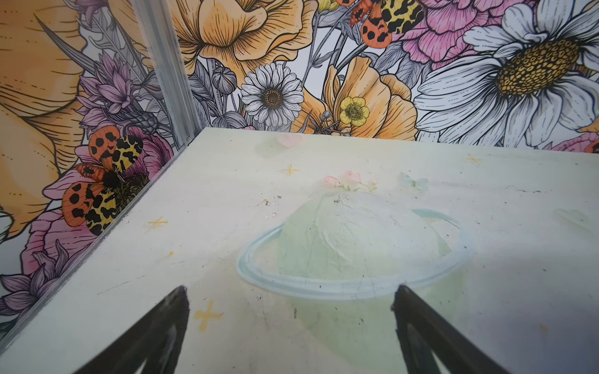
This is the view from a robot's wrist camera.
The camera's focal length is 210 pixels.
Operator: Point [245, 35] or point [486, 253]: which one is nearer the camera?
Robot: point [486, 253]
Operator: What depth would a depth sensor at the camera report for point [505, 68]?
Robot: ~13.8 inches
Operator: Can you tell how far point [472, 175] is from the camera?
Robot: ~13.3 inches
Operator: Can you tell if the pale worktop @ [227, 201] is closer to the camera than the faded printed ringed planet @ [353, 246]?
Robot: no
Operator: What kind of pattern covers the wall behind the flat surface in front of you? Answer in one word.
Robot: Floral
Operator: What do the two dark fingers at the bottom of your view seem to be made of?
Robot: They look like dark plastic or rubber, though the blur makes it hard to be certain.
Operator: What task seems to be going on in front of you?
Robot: No clear task is under way, as your gripper is open and there is nothing between its fingers.
